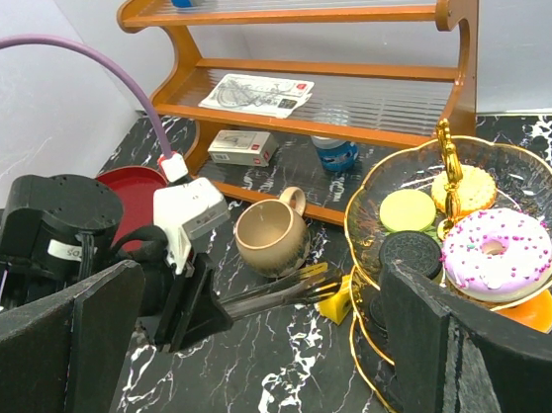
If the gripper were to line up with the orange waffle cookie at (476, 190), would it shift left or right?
Right
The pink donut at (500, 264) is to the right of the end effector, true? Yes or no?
Yes
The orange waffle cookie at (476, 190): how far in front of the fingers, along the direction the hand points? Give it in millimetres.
Roughly 147 millimetres
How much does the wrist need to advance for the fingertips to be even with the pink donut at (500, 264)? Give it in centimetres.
Roughly 7 centimetres
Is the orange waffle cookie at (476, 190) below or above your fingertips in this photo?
Above
